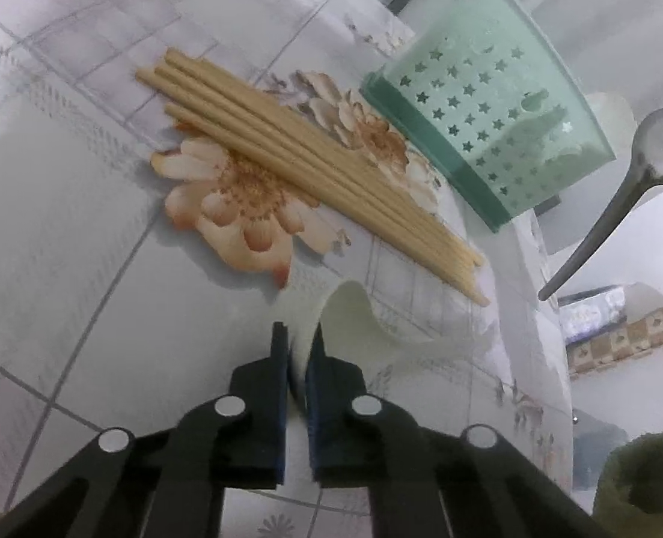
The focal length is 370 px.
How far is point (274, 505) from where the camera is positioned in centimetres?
10.9

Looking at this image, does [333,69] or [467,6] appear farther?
[333,69]

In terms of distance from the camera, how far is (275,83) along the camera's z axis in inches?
7.98

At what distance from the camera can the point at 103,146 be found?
0.376 feet

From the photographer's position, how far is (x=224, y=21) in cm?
19.7

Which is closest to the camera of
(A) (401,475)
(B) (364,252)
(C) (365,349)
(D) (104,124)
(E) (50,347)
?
(A) (401,475)

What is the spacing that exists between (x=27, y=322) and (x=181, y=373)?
0.170ft

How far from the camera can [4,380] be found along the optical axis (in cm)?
6.8

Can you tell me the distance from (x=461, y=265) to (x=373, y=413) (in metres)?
0.205

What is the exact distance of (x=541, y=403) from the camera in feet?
0.951

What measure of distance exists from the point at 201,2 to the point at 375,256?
203 mm

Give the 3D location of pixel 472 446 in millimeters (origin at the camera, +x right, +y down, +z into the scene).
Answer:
(30, 37, 66)

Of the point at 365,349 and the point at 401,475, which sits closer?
the point at 401,475

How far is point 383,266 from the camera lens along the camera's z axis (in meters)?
0.197

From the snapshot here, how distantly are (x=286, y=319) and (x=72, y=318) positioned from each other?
8.0 cm

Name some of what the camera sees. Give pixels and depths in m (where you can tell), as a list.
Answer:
- flowered tablecloth (20,154): 0.089 m
- mint-green utensil caddy (488,117): 0.260 m
- white plastic spoon (353,314)

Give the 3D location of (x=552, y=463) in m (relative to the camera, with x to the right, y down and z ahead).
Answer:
(0.215, 0.186, 0.271)

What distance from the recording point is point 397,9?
2.782ft
